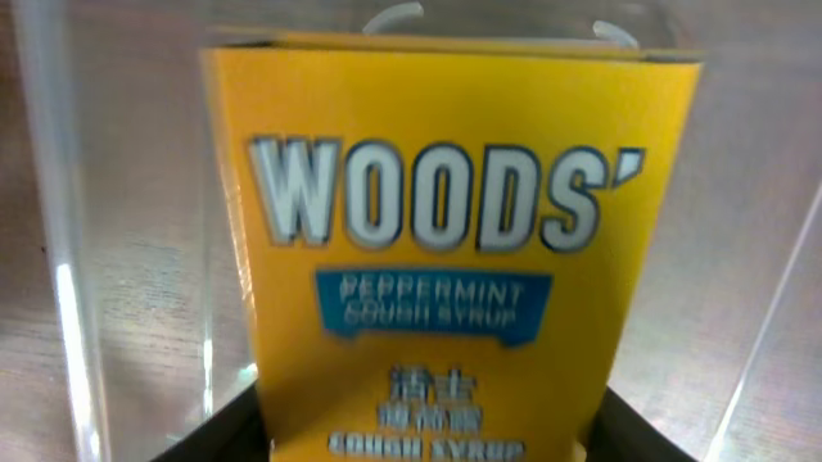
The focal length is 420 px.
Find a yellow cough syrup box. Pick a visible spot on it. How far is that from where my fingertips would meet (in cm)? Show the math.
Where the fingertips would meet: pixel (406, 382), depth ≈ 9.5 cm
Yellow cough syrup box: pixel (446, 171), depth ≈ 5.7 cm
Ahead = object depth - fingertip depth = 5.7 - 9.5 = -3.8 cm
Right of the fingertips ≈ 0.6 cm
Down from the fingertips ≈ -4.3 cm
Distance = sqrt(ahead^2 + right^2 + down^2) = sqrt((-3.8)^2 + 0.6^2 + (-4.3)^2) = 5.8 cm
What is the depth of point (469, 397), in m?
0.07
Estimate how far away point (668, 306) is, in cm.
15.2
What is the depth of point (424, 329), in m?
0.06
